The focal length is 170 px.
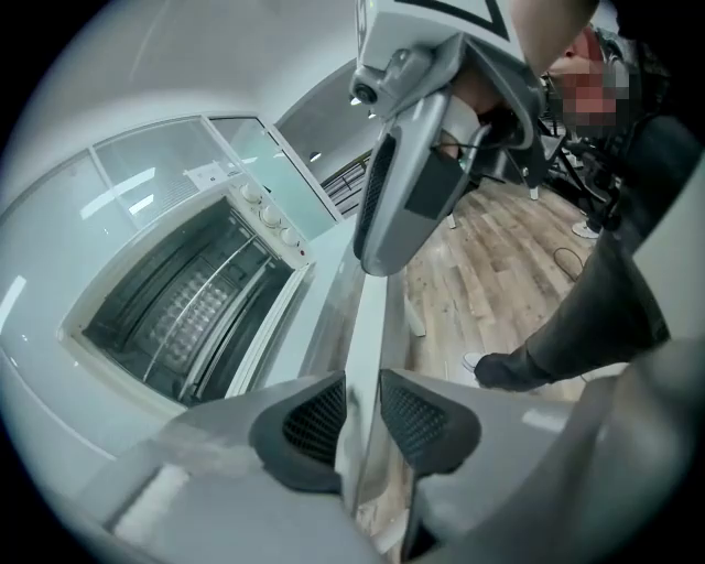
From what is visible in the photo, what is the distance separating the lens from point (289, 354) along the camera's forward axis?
0.216 metres

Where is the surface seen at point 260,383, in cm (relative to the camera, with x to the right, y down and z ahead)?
(-13.6, 13.9, 19.5)

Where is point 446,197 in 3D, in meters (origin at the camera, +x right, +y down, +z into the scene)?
(0.041, -0.040, 0.065)

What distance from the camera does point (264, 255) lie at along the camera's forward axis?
0.340 metres

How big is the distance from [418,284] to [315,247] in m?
0.852

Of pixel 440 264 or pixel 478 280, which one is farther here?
pixel 440 264

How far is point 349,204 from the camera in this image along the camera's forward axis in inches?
101.41

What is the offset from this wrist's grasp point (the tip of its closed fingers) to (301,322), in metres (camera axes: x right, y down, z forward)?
(-0.098, 0.006, 0.147)

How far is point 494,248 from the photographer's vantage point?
932 mm

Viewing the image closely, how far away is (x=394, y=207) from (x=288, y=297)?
0.281m

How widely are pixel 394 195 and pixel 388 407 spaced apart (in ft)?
0.394

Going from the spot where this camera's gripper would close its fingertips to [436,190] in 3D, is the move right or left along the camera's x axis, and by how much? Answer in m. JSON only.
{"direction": "right", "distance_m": 0.027}

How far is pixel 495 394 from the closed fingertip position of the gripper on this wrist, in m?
0.078

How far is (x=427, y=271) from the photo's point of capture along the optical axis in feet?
3.858

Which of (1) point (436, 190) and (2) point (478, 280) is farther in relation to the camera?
(2) point (478, 280)

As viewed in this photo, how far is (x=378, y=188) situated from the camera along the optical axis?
11.9 cm

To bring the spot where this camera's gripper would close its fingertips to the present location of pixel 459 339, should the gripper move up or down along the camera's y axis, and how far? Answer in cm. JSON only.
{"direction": "down", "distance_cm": 22.1}

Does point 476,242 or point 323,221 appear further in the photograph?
point 323,221

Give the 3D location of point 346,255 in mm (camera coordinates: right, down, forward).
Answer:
(-23, -64, 348)

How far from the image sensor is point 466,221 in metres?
1.272

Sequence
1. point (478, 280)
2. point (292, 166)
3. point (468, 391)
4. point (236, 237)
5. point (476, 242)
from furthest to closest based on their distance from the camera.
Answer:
point (292, 166) → point (476, 242) → point (478, 280) → point (236, 237) → point (468, 391)

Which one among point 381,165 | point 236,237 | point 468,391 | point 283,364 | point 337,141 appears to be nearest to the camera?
point 468,391

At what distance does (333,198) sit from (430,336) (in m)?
2.544

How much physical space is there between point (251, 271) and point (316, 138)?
5080 millimetres

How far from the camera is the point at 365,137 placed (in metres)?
3.535

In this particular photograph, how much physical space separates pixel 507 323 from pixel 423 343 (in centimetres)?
44.0

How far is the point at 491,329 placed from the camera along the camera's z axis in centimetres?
66.2
